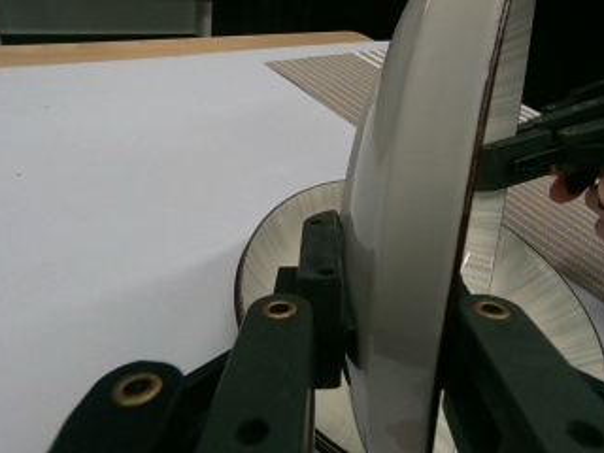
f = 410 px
Which has more distance from the camera: the surface at column 301, row 163 or the surface at column 321, row 382?
the surface at column 301, row 163
How far is it from the surface at column 419, row 384 over to the surface at column 265, row 227?
15 cm
Which is at a greater distance from the camera, the surface at column 419, row 384 or the surface at column 55, row 297?
the surface at column 55, row 297
Assess if the surface at column 265, row 227 is at a larger distance from the camera than the surface at column 450, row 61.
yes
Would you say the surface at column 76, row 291 sits under 30 cm away from the camera?
yes
